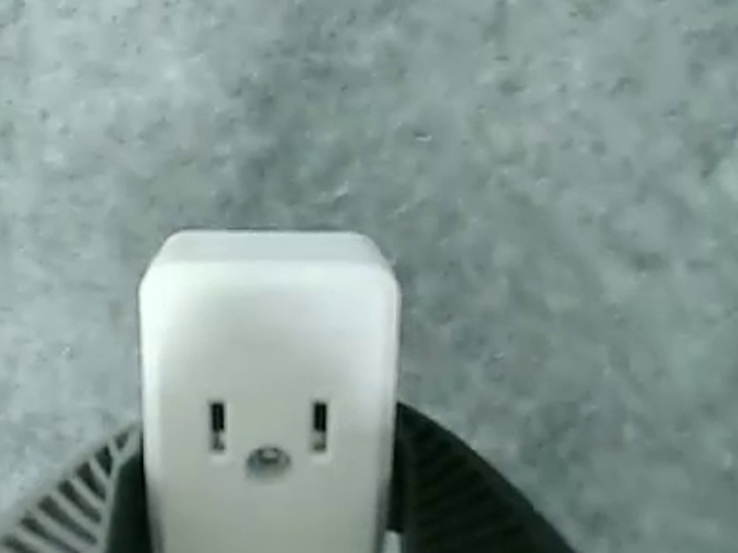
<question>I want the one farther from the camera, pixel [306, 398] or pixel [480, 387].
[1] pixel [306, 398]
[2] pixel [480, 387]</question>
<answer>[2]</answer>
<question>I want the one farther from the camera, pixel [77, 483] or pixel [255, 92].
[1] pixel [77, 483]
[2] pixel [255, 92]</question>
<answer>[2]</answer>
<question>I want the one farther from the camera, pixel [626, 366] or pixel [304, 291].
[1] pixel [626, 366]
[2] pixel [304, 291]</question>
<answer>[1]</answer>
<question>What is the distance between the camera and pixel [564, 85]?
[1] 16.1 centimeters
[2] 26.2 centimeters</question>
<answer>[1]</answer>
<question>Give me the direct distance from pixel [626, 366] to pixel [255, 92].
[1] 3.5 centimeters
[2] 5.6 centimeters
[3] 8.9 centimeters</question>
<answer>[3]</answer>
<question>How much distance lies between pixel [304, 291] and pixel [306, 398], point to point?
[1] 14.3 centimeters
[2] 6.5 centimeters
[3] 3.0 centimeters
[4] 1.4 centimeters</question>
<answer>[4]</answer>
